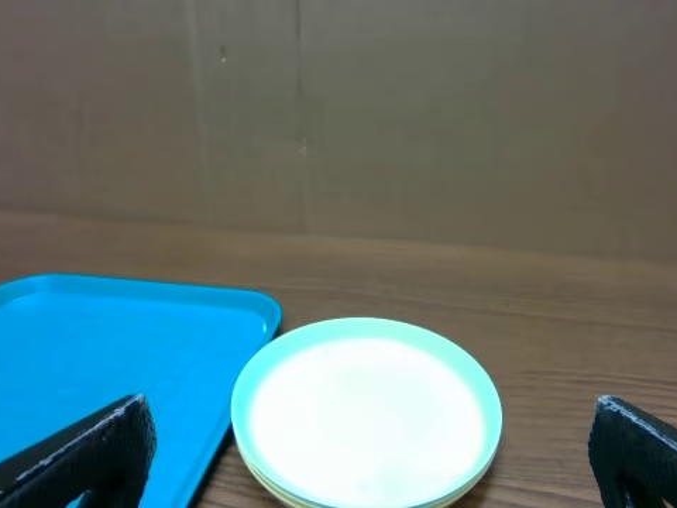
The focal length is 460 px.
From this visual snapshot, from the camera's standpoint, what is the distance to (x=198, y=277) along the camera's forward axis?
54.0 centimetres

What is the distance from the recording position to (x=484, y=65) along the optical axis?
52.8 cm

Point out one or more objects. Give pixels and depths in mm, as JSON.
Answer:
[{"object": "cardboard wall", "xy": [488, 127], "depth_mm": 556}]

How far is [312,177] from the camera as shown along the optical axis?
24.75 inches

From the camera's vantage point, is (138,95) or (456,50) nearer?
(456,50)

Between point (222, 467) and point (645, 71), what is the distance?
583 millimetres

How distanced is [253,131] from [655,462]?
0.61 metres

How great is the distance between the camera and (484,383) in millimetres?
331

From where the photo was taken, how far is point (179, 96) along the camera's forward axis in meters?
0.62

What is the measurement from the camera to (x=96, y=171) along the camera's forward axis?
2.274ft

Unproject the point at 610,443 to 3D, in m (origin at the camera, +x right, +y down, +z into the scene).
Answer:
(0.052, 0.036, 0.084)

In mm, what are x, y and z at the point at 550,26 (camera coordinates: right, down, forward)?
(240, -257, 497)

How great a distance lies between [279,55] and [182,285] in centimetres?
30.4

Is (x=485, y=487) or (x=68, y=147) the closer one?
(x=485, y=487)

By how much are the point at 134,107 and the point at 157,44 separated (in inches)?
3.66

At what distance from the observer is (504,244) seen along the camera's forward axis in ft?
2.02

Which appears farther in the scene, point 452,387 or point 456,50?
point 456,50

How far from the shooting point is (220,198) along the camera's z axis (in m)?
0.67
